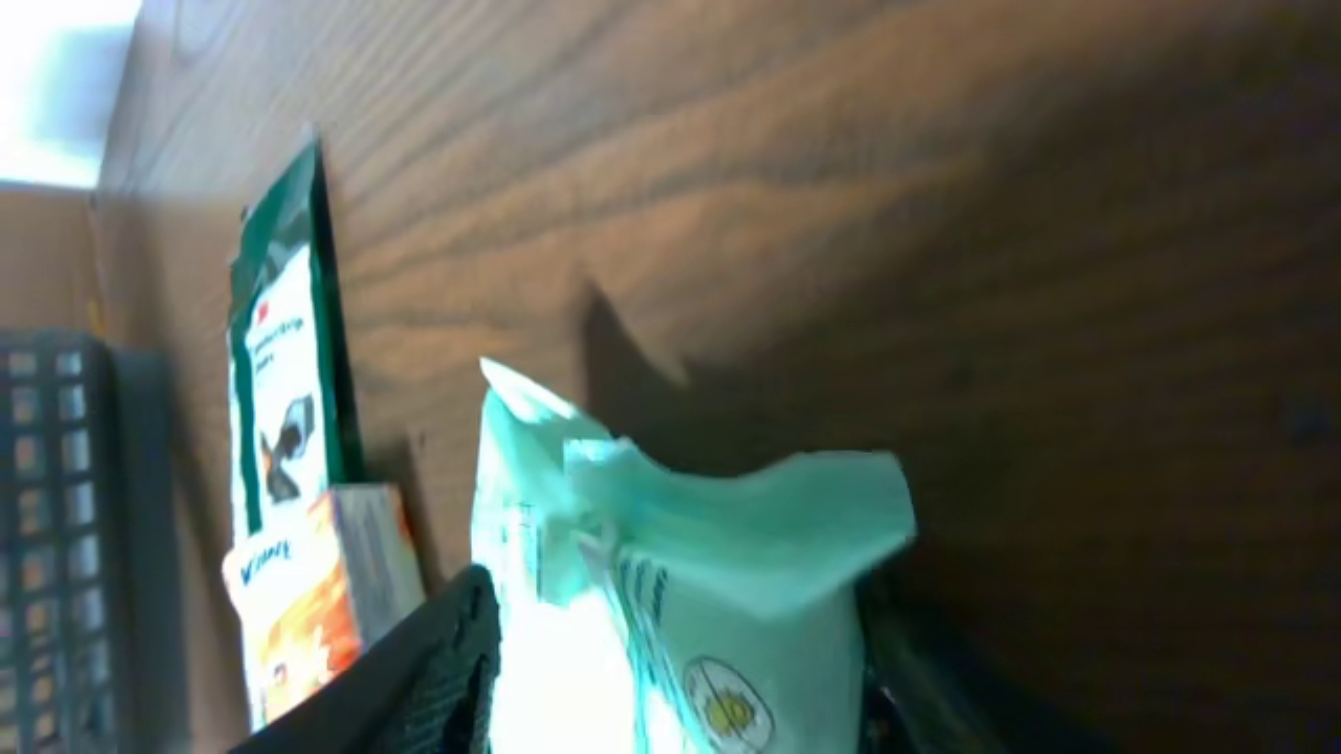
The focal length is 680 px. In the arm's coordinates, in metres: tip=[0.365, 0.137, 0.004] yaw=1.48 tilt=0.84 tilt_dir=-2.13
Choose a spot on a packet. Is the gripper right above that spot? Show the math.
Packet: pixel (713, 547)
Where the gripper would land: (663, 623)
Gap right in the image ≈ 0.005 m
Gap up in the image ≈ 0.011 m
Image right, in the arm's axes = (cos(yaw), sin(yaw)) = (cos(1.48), sin(1.48)) = (0.091, 0.996)
Image up, in the arm's axes = (-sin(yaw), cos(yaw)) = (-0.996, 0.091)
Move = gap right × image right + gap up × image up = 0.005 × (0.091, 0.996) + 0.011 × (-0.996, 0.091) = (-0.011, 0.006) m
Goal = tip + move = (0.365, 0.137) + (-0.011, 0.006) = (0.354, 0.143) m
Length of the move = √((-0.011)² + 0.006²) = 0.013 m
Lined up (within 0.02 m)? 0.013 < 0.02, so yes
